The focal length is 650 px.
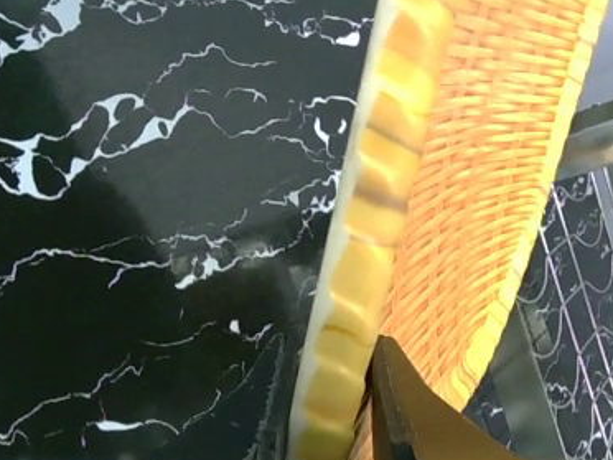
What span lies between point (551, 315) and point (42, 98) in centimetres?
35.7

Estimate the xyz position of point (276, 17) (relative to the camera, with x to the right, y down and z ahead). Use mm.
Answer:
(-17, -120, 375)

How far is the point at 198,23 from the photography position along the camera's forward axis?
33.2cm

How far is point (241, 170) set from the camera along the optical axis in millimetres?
331

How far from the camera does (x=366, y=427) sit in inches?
4.61

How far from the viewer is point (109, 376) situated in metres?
0.259

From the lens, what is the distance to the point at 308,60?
387mm

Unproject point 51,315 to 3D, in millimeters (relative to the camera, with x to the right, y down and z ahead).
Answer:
(-97, 33, 249)

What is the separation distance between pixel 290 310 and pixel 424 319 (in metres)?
0.158

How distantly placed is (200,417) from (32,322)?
0.271 feet

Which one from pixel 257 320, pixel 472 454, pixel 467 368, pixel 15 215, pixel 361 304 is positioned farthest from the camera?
pixel 257 320

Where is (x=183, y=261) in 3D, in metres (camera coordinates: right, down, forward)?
(-0.055, 0.014, 0.295)

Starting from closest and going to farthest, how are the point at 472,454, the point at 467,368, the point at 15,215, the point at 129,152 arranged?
1. the point at 472,454
2. the point at 467,368
3. the point at 15,215
4. the point at 129,152

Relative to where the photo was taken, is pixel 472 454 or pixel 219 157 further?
pixel 219 157

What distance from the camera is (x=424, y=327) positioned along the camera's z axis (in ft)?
0.606

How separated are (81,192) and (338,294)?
19.5cm

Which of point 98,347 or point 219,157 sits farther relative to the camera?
point 219,157

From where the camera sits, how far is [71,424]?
0.244m

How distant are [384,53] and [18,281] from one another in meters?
0.195

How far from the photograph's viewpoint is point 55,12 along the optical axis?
27.9 cm

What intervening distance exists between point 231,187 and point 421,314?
167mm

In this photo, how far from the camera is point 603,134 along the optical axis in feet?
0.980

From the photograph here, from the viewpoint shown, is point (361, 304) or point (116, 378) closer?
point (361, 304)
